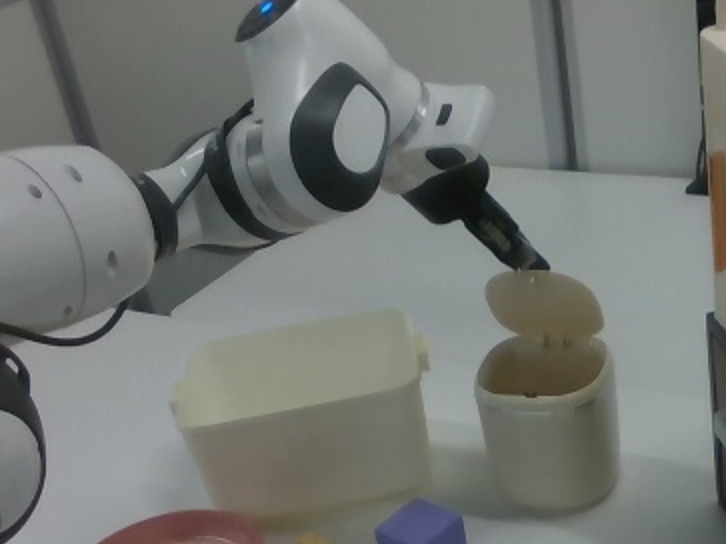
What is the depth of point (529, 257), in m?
1.14
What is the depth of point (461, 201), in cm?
104.4
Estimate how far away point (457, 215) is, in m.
1.05
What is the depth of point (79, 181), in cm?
71.6
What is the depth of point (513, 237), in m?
1.06
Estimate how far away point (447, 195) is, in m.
1.04
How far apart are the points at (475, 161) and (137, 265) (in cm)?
37.8
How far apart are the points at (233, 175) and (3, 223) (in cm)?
26.3
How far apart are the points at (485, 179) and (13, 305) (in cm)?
47.0
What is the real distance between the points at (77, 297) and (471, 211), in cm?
41.2
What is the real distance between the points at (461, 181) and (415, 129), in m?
0.07
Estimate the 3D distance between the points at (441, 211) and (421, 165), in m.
0.06
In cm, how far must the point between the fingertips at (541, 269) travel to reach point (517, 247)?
9.8
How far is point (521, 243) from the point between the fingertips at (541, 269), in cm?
9.9
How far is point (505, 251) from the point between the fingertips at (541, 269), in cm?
10.7
